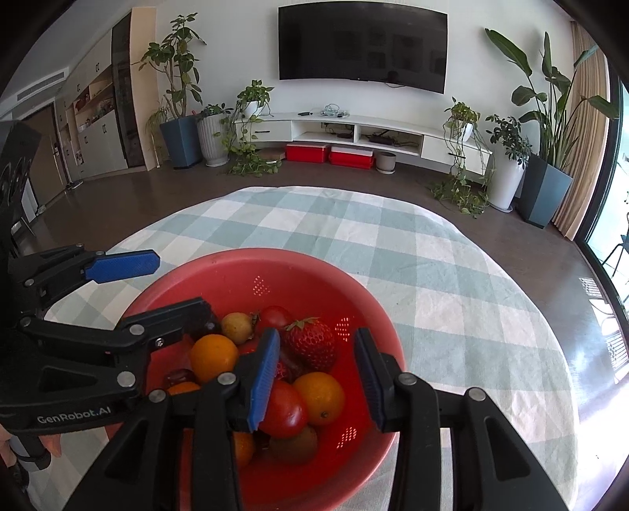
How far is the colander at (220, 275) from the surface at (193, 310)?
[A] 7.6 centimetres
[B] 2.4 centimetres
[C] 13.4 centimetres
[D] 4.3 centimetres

A

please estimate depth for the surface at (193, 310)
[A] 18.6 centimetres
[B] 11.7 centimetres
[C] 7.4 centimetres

B

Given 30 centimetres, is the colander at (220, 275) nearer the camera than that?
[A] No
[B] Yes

B

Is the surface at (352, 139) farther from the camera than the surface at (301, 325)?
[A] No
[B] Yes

B

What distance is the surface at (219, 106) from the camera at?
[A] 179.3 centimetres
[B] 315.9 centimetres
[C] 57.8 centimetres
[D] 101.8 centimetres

A

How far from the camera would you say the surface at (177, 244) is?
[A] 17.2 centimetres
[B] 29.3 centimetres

B

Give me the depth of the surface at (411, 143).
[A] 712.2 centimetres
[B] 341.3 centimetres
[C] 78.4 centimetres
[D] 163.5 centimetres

D

